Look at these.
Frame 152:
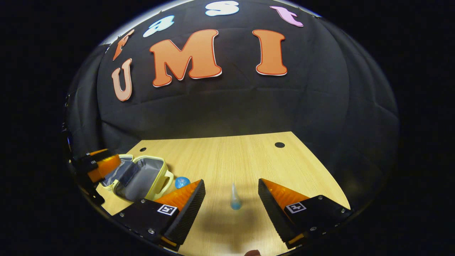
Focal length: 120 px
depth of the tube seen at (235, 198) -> The range from the camera to the tube seen at (235, 198) is 11.5 in.
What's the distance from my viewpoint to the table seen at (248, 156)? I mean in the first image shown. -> The table seen at (248, 156) is at a depth of 19.4 in.
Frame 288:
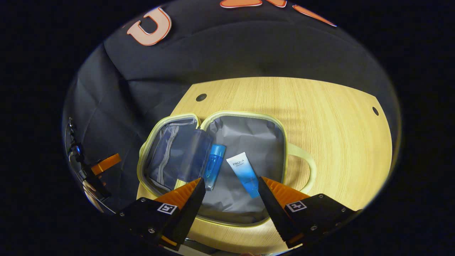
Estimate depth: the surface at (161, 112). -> The depth of the surface at (161, 112) is 25.2 in.
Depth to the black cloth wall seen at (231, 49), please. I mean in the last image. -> The black cloth wall seen at (231, 49) is at a depth of 12.1 in.
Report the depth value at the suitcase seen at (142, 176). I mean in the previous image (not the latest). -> The camera sees the suitcase seen at (142, 176) at a depth of 15.0 in.
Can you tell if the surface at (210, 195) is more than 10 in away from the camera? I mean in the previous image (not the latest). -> yes
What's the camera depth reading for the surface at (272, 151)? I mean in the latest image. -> From where the picture was taken, the surface at (272, 151) is about 10.7 in away.
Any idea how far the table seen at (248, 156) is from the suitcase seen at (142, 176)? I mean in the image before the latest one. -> Straight-line distance, the table seen at (248, 156) to the suitcase seen at (142, 176): 20.5 in.
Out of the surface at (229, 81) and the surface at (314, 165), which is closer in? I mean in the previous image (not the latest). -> Of the surface at (229, 81) and the surface at (314, 165), the one in front from the camera's view is the surface at (314, 165).
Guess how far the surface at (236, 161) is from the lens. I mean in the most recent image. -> From where the picture was taken, the surface at (236, 161) is about 11.3 in away.
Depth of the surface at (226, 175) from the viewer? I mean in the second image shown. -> The picture puts the surface at (226, 175) at a depth of 11.1 in.
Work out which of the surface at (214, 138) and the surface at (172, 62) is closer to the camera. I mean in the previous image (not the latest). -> Of the surface at (214, 138) and the surface at (172, 62), the camera is closer to the surface at (172, 62).
